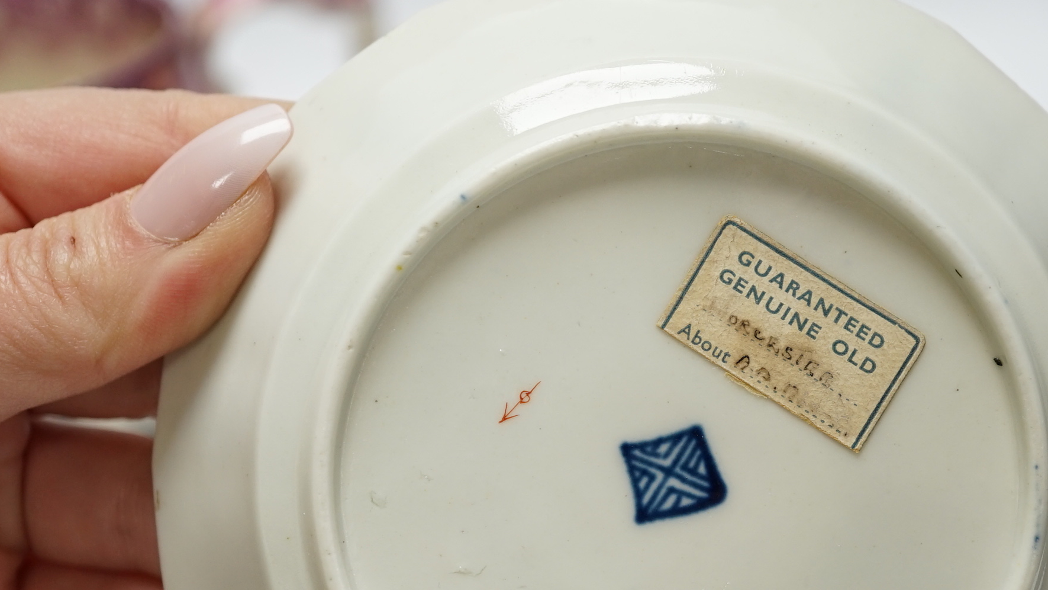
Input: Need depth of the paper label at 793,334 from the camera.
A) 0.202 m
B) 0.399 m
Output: A
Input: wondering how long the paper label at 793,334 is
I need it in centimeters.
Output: 3.0 cm
